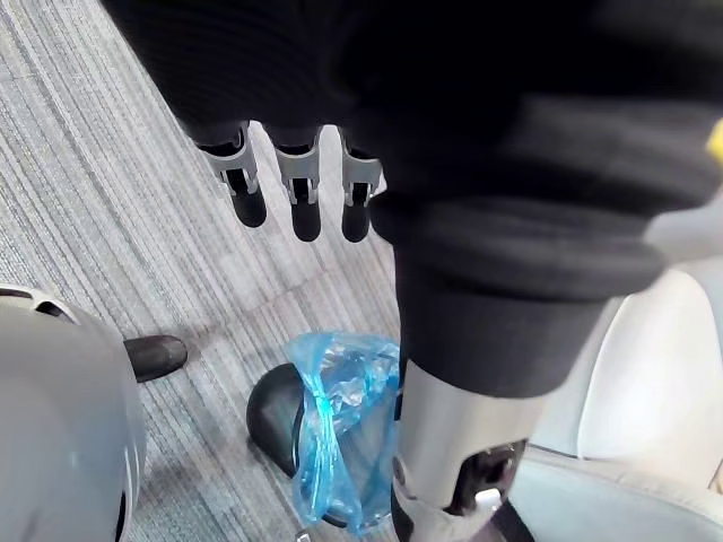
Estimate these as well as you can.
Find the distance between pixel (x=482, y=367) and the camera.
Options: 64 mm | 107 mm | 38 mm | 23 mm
64 mm
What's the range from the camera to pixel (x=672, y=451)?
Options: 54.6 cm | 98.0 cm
54.6 cm
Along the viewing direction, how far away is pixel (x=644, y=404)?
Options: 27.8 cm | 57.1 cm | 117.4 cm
57.1 cm
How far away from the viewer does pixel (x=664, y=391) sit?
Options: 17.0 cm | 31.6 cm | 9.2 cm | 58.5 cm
58.5 cm
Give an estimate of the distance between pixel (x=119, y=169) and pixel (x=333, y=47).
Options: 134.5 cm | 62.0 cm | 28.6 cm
62.0 cm
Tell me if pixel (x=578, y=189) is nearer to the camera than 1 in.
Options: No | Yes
No
